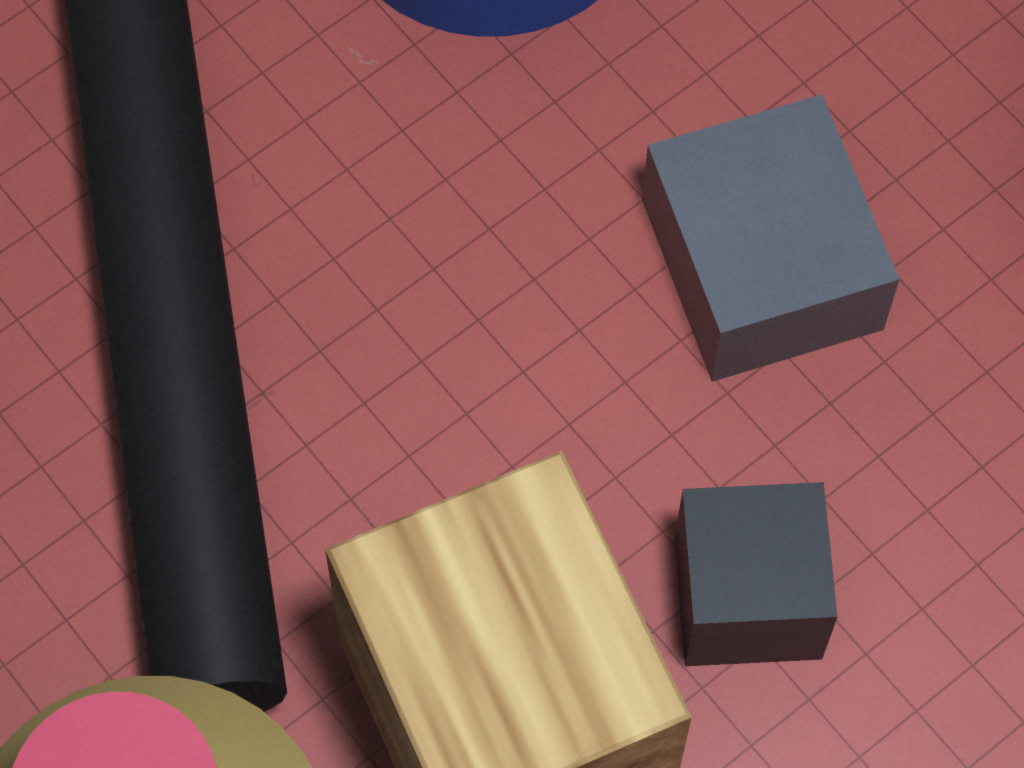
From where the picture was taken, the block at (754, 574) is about 0.52 metres away.
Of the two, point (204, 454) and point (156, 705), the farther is point (204, 454).
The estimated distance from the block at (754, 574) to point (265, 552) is 0.09 metres.
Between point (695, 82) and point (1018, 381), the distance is 0.09 metres.
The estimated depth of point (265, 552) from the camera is 0.54 metres.
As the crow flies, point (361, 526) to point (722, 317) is 0.08 metres.
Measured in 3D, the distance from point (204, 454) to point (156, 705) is 0.13 metres.
